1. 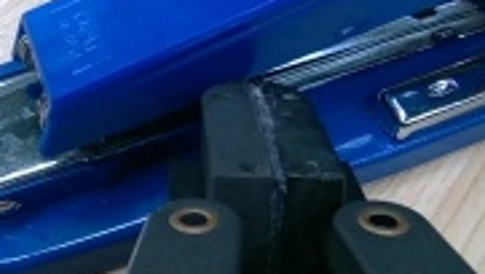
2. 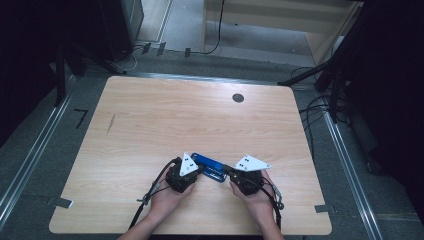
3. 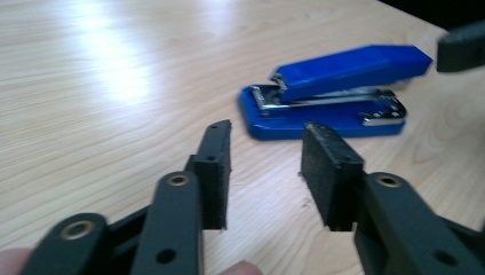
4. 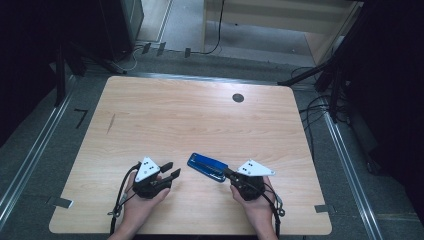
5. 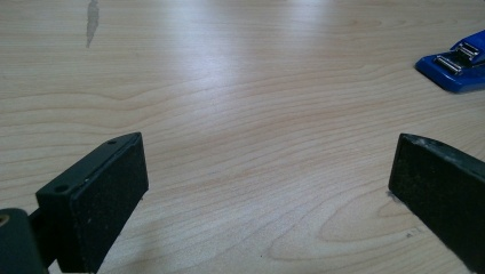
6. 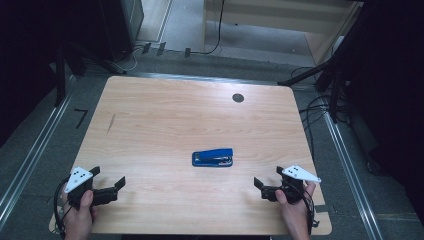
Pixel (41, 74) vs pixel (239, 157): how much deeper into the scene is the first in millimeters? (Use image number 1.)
Pixel (41, 74) is farther from the camera than pixel (239, 157) by 24 mm.
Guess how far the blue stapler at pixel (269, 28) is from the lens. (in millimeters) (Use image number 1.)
The blue stapler at pixel (269, 28) is at a depth of 95 mm.
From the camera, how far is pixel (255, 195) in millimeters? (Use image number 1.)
Pixel (255, 195) appears at a camera distance of 64 mm.
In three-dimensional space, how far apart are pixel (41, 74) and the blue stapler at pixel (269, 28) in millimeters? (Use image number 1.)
Measured in 3D, the distance from pixel (41, 74) to the blue stapler at pixel (269, 28) is 38 mm.
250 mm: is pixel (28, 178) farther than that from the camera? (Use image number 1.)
no
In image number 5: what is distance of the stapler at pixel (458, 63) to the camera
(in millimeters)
The camera sees the stapler at pixel (458, 63) at a depth of 234 mm.
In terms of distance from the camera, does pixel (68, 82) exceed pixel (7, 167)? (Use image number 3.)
yes
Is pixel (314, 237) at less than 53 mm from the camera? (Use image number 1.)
no
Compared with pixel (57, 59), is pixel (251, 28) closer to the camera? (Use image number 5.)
no
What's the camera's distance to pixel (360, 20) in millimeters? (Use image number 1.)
The distance from the camera to pixel (360, 20) is 106 mm.
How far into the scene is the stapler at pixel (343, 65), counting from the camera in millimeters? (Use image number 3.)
The distance between the lens and the stapler at pixel (343, 65) is 163 mm.
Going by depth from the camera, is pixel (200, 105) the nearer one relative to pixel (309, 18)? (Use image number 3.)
yes
